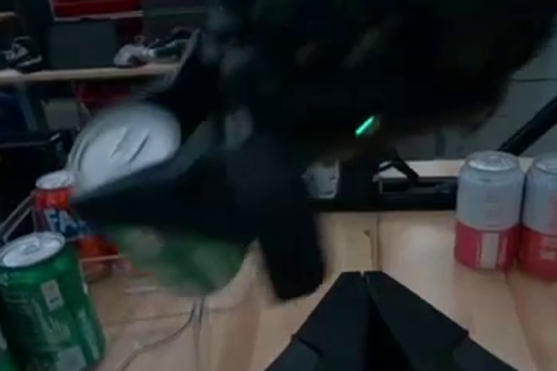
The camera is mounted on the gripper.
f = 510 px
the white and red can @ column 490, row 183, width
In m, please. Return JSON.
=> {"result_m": 0.065}
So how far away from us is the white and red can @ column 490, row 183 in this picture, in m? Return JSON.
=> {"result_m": 0.518}
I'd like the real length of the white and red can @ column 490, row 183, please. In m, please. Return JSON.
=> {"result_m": 0.126}
